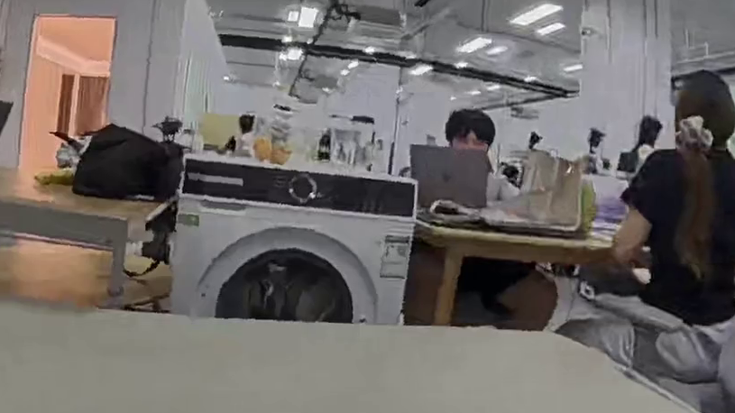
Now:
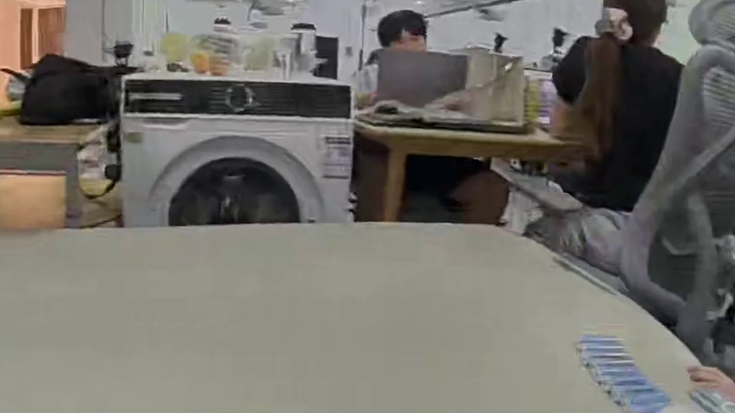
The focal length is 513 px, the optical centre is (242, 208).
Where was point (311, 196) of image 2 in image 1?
[365, 293]
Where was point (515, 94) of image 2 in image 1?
[573, 198]
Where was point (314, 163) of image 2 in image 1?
[372, 261]
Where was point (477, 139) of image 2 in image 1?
[534, 243]
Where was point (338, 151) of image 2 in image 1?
[397, 249]
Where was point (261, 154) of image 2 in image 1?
[320, 248]
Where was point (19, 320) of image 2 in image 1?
[78, 411]
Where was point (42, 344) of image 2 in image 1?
out of view
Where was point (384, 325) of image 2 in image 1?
out of view
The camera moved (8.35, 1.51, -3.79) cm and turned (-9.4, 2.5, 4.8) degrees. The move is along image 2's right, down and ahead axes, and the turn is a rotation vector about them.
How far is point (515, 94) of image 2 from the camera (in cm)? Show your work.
Same point in image 1: (573, 198)
Lens distortion: too large to triangulate
Depth by eye: about 125.6 cm
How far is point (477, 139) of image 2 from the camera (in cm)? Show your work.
Same point in image 1: (534, 243)
Lens distortion: too large to triangulate
Depth by eye: about 123.0 cm
